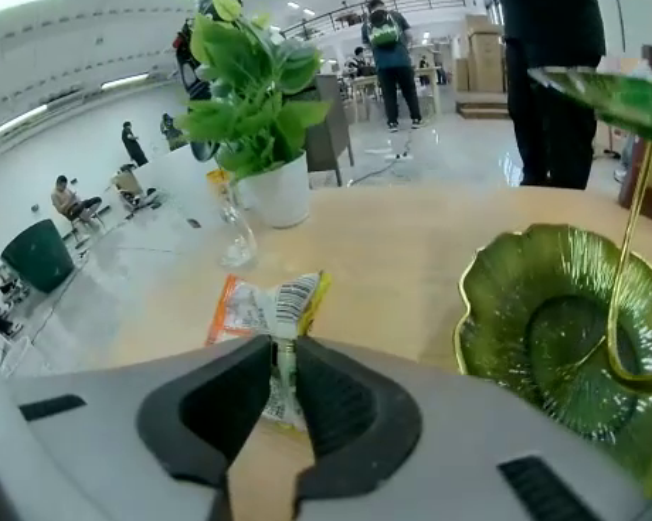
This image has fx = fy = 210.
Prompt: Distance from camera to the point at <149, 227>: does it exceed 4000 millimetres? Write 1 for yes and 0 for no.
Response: 0

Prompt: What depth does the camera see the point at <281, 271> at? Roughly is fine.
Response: Its depth is about 27 centimetres.

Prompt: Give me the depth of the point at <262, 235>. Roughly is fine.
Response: Around 34 centimetres.

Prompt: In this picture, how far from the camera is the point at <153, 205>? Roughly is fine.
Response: Looks like 243 centimetres.

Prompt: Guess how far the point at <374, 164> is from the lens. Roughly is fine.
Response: 172 centimetres, roughly.

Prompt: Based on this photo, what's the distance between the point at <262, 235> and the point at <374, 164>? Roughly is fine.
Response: It comes to 166 centimetres.

